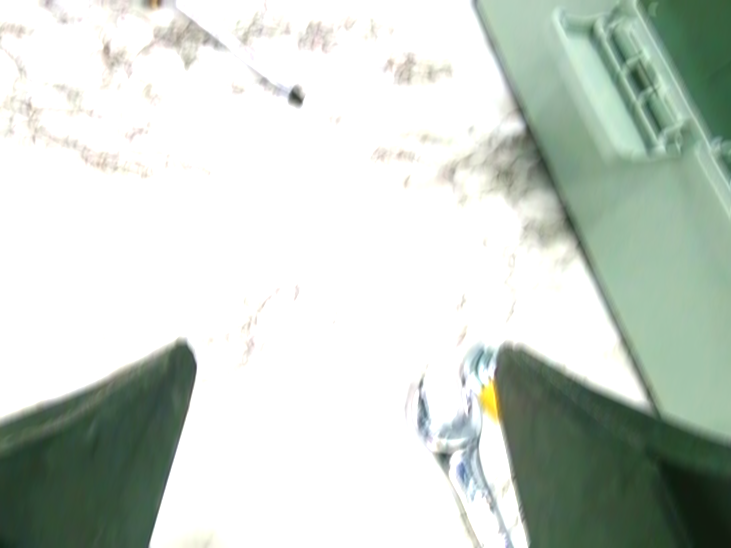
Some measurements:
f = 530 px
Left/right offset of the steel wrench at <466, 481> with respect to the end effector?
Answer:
Just about 5.7 cm to the right.
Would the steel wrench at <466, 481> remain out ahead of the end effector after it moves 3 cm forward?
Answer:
no
